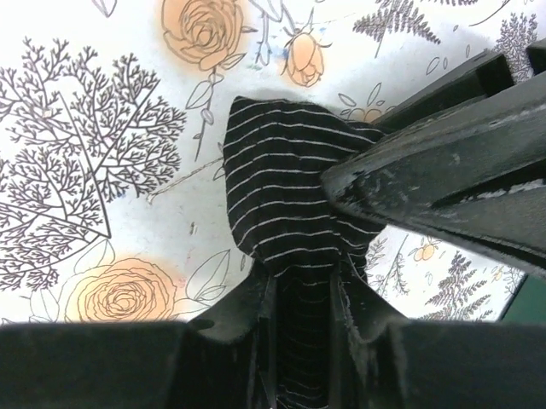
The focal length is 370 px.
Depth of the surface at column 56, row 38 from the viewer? 11.1 centimeters
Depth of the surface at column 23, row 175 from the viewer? 11.9 centimeters
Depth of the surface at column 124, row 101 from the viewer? 12.3 centimeters
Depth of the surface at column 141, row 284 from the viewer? 14.6 centimeters
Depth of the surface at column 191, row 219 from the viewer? 14.6 centimeters
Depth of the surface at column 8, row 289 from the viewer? 12.8 centimeters
